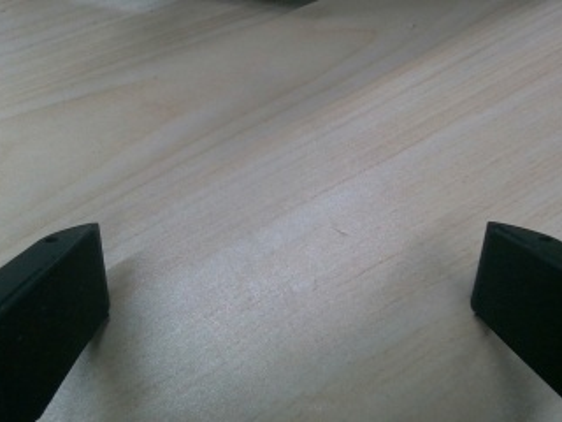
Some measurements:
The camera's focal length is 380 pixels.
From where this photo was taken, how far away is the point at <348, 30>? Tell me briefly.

I'd say 17.4 centimetres.

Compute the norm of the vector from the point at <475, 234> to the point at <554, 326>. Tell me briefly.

Close to 6.2 centimetres.

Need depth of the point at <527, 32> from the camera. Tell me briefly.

It's roughly 18.1 centimetres from the lens.

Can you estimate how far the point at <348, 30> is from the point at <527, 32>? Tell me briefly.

I'd say 8.2 centimetres.

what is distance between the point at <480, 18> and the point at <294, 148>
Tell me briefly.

Roughly 11.8 centimetres.

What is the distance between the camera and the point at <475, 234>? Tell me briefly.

The point at <475, 234> sits about 13.1 centimetres away.

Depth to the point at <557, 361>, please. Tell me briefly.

Approximately 7.3 centimetres.

